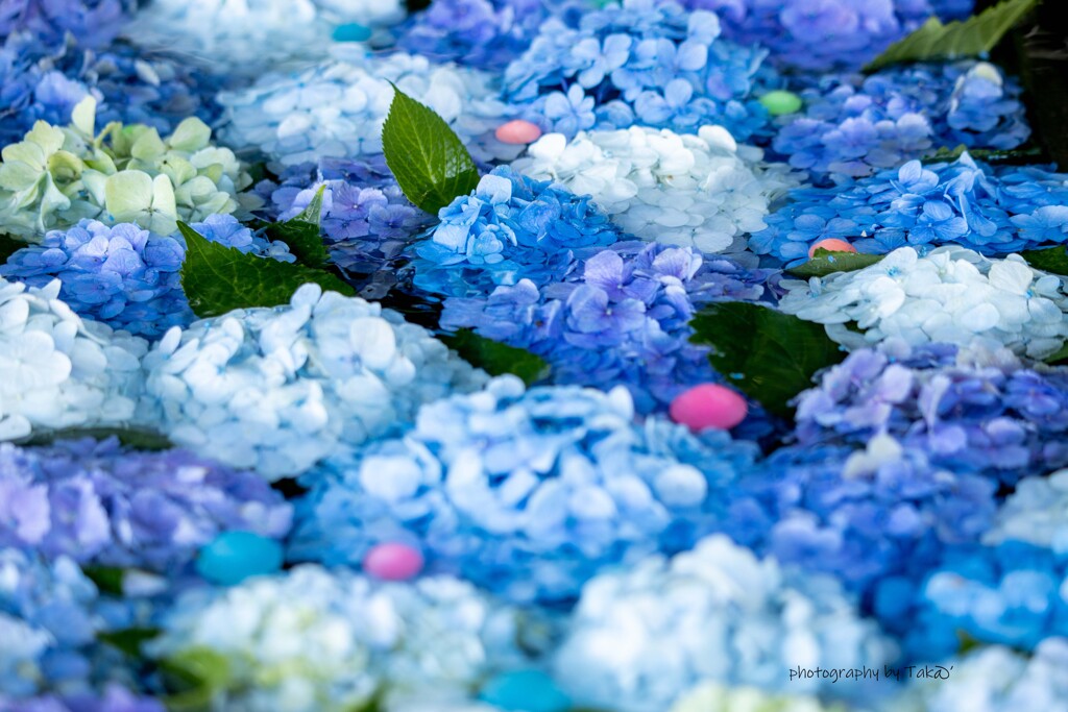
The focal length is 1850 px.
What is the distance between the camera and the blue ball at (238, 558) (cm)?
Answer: approximately 67.2cm
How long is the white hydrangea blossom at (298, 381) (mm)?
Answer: approximately 134mm
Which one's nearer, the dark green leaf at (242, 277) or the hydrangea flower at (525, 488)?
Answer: the hydrangea flower
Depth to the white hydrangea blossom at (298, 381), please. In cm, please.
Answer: approximately 74.0cm
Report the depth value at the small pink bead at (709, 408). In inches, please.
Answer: approximately 29.2in
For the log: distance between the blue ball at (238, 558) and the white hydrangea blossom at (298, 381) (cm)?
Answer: approximately 9.5cm
